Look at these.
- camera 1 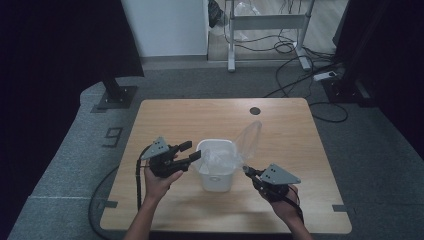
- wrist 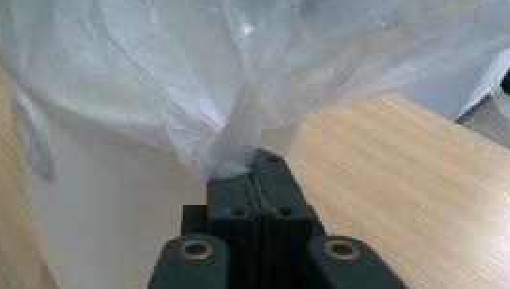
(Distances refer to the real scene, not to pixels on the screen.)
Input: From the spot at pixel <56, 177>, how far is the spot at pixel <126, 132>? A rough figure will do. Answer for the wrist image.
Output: 7 centimeters
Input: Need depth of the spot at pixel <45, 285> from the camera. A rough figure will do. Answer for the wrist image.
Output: 23 centimeters
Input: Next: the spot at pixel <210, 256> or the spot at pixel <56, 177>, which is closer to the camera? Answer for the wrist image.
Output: The spot at pixel <210, 256>
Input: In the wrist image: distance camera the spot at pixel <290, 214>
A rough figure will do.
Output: 8 centimeters
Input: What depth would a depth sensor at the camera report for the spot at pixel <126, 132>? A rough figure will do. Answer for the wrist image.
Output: 10 centimeters
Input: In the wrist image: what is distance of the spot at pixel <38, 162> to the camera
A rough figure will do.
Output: 15 centimeters
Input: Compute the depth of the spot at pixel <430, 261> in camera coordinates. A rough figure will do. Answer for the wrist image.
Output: 32 centimeters
